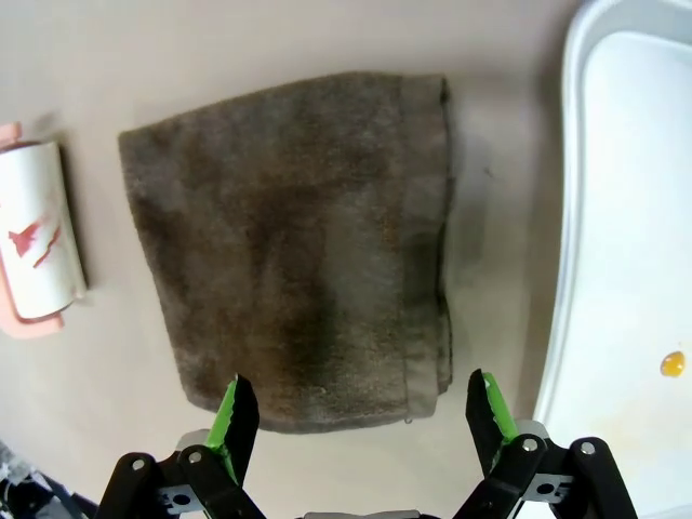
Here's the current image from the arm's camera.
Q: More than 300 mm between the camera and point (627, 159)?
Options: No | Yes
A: No
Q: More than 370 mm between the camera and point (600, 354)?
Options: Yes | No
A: No
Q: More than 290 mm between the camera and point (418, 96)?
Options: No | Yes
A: No
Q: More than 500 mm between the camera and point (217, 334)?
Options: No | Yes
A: No
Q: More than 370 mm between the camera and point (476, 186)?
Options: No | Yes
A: No
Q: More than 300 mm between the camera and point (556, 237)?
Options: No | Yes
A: No
